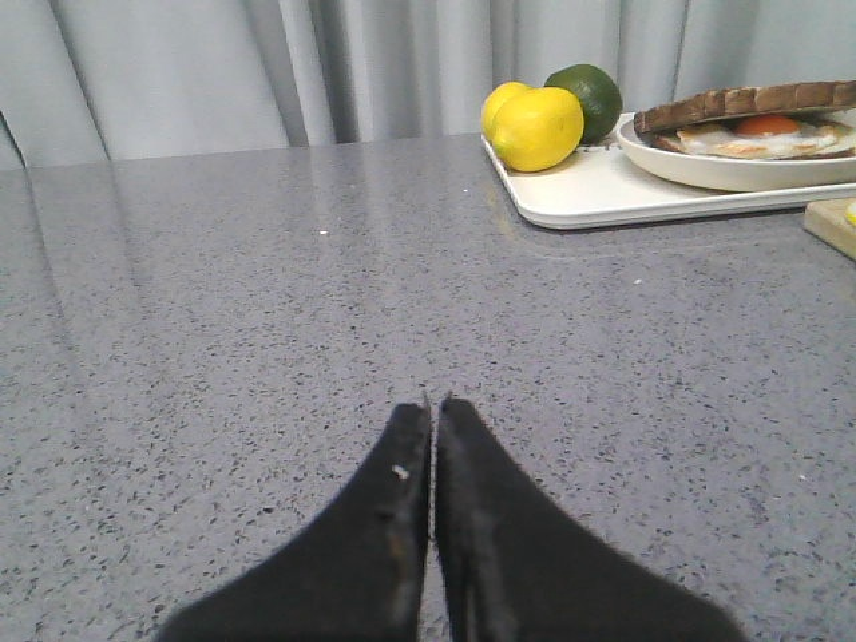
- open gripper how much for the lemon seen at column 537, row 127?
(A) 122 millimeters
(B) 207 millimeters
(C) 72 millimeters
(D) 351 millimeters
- (C) 72 millimeters
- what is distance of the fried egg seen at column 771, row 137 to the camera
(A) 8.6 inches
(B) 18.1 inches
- (B) 18.1 inches
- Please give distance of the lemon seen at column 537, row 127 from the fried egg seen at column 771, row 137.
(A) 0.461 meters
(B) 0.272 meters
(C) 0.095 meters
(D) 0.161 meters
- (D) 0.161 meters
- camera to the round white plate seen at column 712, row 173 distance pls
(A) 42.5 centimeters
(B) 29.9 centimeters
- (A) 42.5 centimeters
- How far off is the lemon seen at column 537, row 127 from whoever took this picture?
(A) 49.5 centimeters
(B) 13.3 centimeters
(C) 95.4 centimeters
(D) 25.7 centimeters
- (A) 49.5 centimeters
